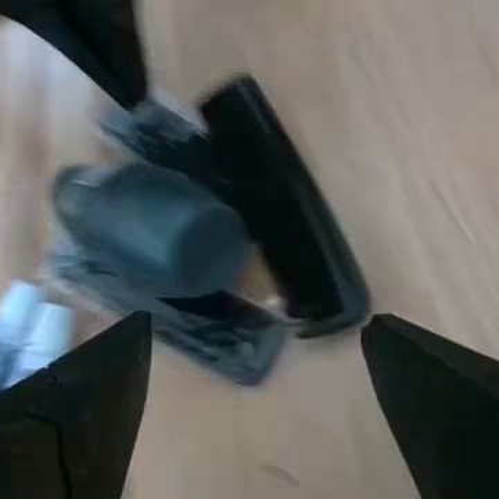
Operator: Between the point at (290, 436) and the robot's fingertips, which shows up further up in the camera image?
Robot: The robot's fingertips.
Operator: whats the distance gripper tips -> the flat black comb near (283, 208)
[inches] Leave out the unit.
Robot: 2.7
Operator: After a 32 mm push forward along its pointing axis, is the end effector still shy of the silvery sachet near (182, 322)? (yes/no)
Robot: Yes.
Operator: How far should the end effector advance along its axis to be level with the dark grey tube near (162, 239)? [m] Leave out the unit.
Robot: 0.043
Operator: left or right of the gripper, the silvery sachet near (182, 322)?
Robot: left
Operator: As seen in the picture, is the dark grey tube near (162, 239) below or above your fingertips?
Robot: Above.
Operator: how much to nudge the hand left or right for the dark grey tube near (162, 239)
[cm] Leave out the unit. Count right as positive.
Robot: -2.7
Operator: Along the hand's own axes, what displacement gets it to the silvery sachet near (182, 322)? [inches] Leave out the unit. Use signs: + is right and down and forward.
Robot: -0.9, 1.2, 2.2
